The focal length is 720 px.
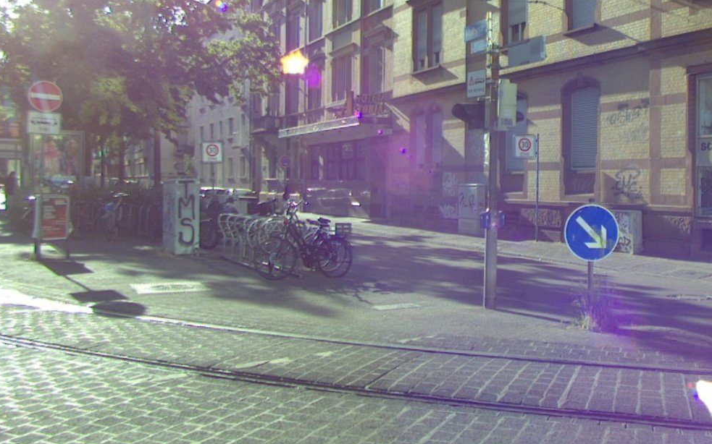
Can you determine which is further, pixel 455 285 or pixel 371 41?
pixel 371 41

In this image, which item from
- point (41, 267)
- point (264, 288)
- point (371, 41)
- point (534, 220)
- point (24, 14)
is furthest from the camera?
point (24, 14)

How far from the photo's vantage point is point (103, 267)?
15.0 metres

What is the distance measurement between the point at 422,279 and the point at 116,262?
21.7 ft

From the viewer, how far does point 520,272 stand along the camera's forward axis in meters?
14.5

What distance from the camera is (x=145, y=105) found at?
94.5ft

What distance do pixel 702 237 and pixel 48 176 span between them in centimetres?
1844

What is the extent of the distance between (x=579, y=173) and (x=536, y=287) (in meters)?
7.82

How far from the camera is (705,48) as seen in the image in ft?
48.4

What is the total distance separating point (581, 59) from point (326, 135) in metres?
19.2

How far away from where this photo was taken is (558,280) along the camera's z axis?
12934mm

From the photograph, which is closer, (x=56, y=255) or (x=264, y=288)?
(x=264, y=288)

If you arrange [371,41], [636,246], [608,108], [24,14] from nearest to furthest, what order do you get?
1. [636,246]
2. [608,108]
3. [371,41]
4. [24,14]

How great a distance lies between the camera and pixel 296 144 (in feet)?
135

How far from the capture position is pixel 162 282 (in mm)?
12692

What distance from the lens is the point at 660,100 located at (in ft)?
52.6

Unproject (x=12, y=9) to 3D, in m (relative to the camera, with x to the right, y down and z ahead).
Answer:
(-15.54, -9.40, 34.71)

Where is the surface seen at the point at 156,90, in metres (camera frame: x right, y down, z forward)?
(-7.61, -4.93, 28.79)

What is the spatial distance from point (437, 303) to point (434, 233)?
1429 centimetres

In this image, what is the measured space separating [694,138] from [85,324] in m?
12.8

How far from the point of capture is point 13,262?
1585cm

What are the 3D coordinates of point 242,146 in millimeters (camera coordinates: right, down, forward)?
(-7631, -5044, 50383)

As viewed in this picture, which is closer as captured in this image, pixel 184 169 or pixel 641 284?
pixel 641 284
